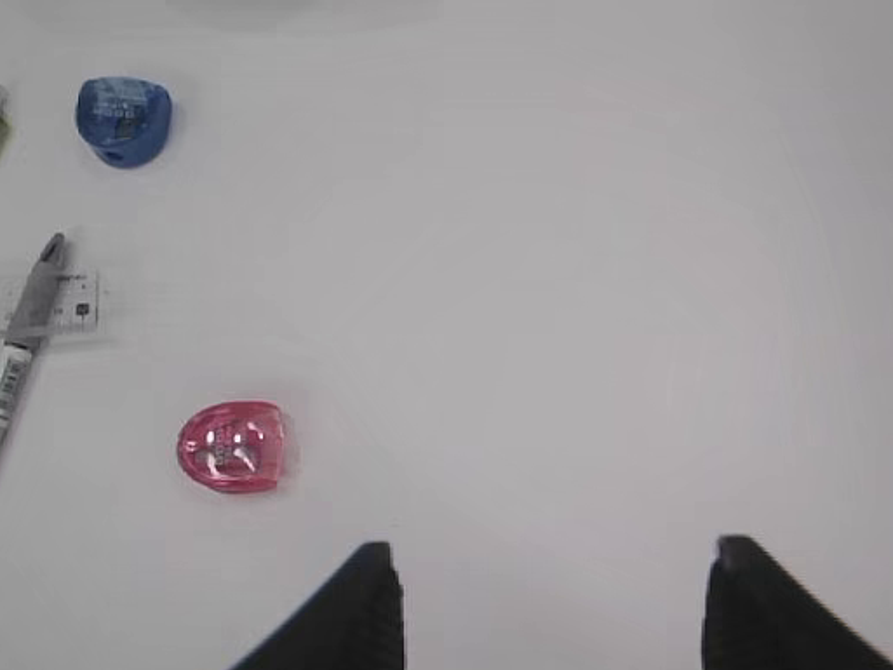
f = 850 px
**Project the fingertip-to-pen at (26,331) vector onto the approach axis: how long is it?**
24.9 cm.

**I need to center on the pen at (26,331). Shift left or right?**
Left.

**Where is the pink pencil sharpener at (232,444) left-right relative to the gripper fingers, and how far?**
12.8 cm to the left.

**How far does the TCP still need to travel forward to reach the level of the pink pencil sharpener at (232,444)?**
21.8 cm.

